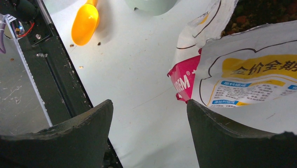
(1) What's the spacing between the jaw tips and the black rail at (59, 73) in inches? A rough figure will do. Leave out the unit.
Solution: 15
